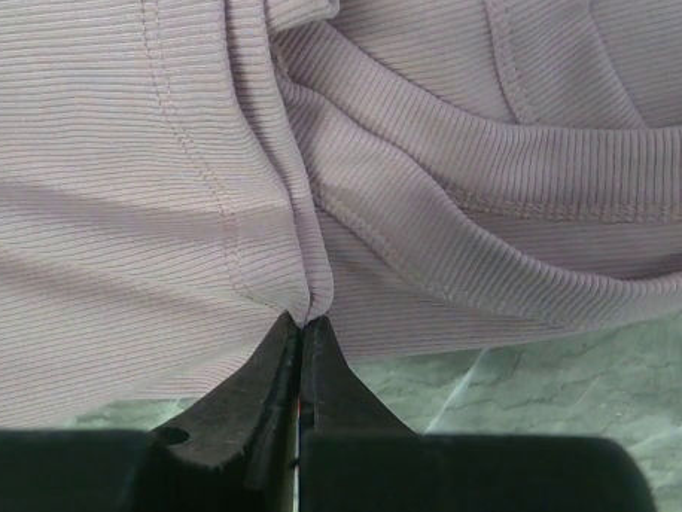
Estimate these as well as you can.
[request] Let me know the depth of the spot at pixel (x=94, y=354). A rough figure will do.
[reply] I'd say 7 in.
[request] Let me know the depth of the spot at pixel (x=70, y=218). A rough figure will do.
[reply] I'd say 6 in.
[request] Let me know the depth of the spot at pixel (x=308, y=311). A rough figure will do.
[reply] I'd say 6 in.
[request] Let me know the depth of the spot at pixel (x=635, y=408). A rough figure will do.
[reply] I'd say 7 in.
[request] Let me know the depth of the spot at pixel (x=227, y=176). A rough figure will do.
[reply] I'd say 6 in.
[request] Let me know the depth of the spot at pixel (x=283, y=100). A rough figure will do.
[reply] I'd say 6 in.
